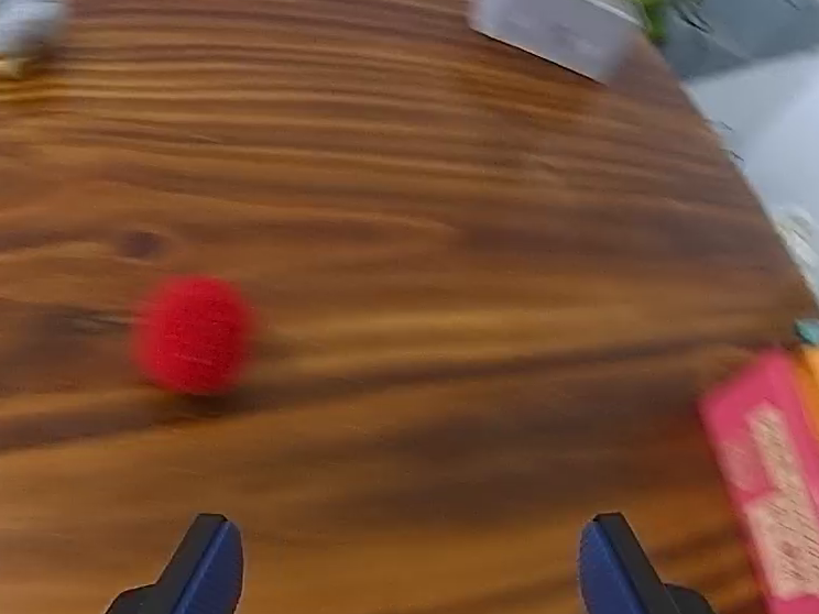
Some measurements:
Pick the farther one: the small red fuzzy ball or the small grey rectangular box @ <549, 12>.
small grey rectangular box
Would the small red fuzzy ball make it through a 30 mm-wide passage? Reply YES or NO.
NO.
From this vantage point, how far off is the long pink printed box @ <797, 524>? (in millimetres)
264
